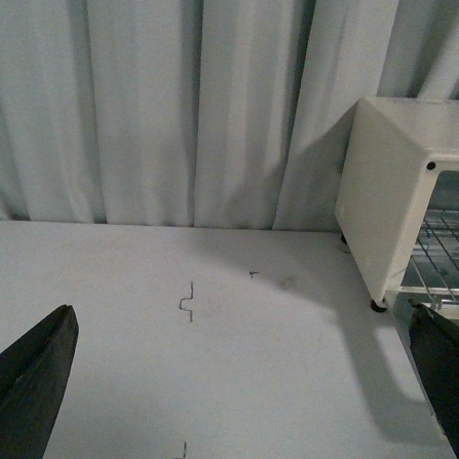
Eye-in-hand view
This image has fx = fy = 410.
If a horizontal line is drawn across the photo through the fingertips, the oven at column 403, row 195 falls above it.
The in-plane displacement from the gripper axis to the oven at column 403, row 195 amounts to 0.185 meters right and 0.101 meters down.
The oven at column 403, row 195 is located 0.342 meters from the end effector's fingertips.
